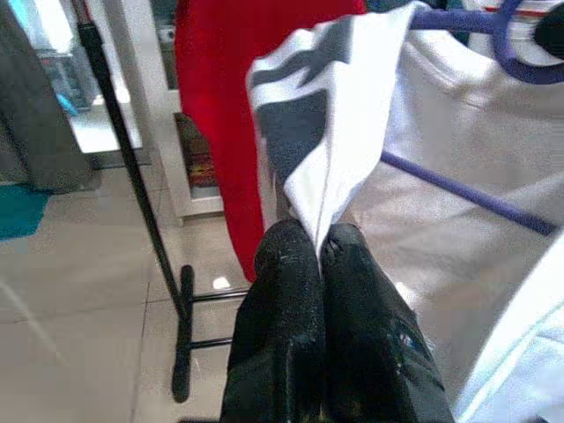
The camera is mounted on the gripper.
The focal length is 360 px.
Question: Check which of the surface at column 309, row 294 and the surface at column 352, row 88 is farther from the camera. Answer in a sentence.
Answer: Between the surface at column 309, row 294 and the surface at column 352, row 88, the one lying at greater depth is the surface at column 352, row 88.

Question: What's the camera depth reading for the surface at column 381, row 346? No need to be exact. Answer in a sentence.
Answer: The distance from the camera to the surface at column 381, row 346 comes out to 6 cm.

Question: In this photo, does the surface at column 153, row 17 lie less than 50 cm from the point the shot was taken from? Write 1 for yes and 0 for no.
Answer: 0

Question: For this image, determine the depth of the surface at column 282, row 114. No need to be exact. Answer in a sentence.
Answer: The camera is separated from the surface at column 282, row 114 by 11 cm.

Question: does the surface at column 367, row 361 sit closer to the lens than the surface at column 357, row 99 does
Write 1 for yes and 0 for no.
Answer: 1

